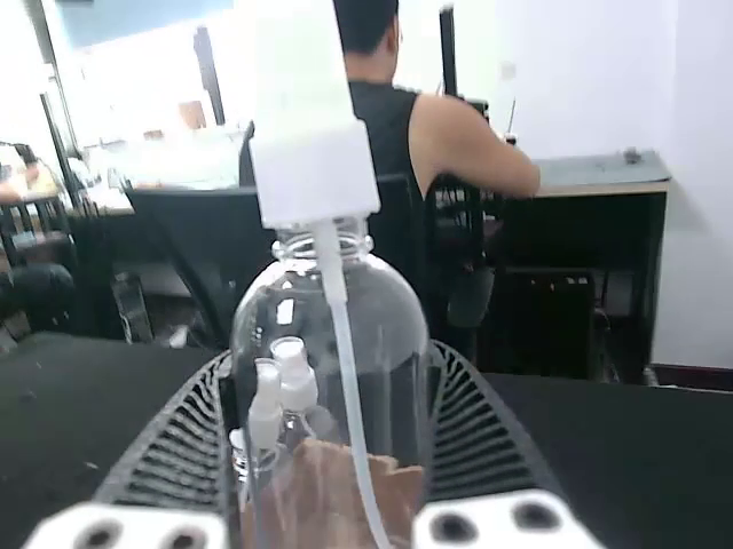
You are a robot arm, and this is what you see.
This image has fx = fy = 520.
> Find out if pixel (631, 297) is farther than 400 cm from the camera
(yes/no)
No
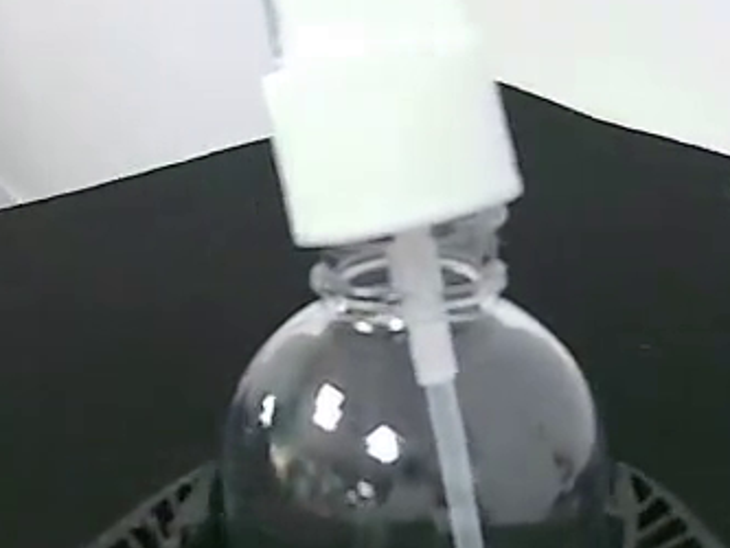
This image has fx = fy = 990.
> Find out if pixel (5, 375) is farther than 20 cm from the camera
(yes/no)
Yes
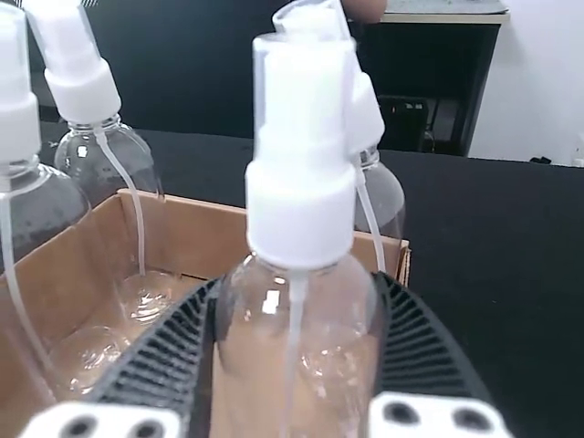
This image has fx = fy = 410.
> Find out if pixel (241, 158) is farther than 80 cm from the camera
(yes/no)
No
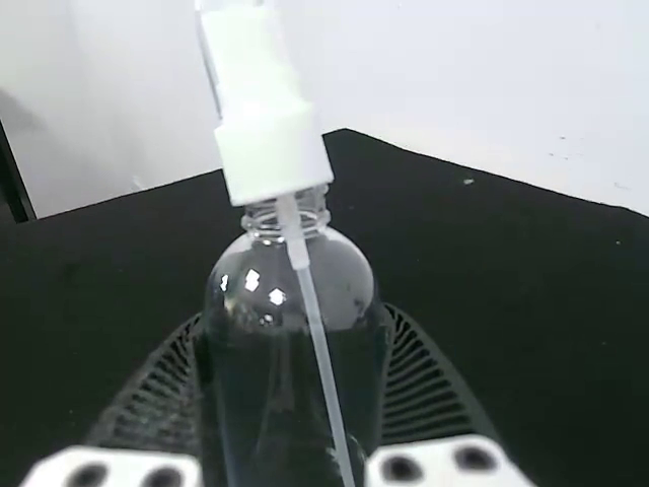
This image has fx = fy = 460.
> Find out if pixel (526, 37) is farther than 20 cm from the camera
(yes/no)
Yes
